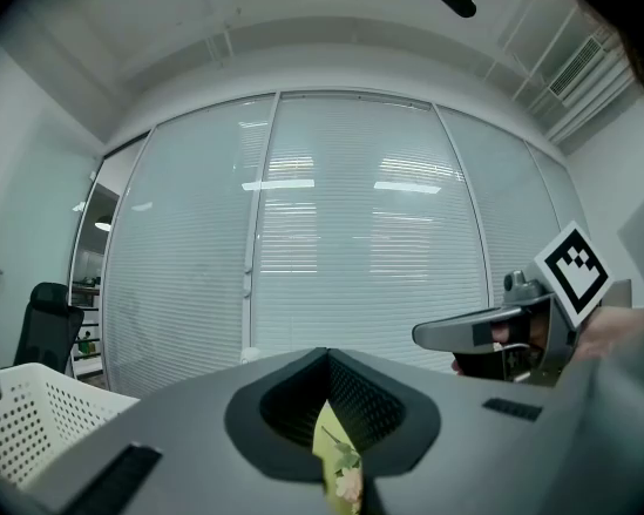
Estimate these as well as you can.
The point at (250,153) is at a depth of 822 millimeters.
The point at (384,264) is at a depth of 693 millimeters.
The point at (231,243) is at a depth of 715 millimeters.
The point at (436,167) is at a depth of 803 millimeters.
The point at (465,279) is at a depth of 666 millimeters.
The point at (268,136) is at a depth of 841 millimeters.
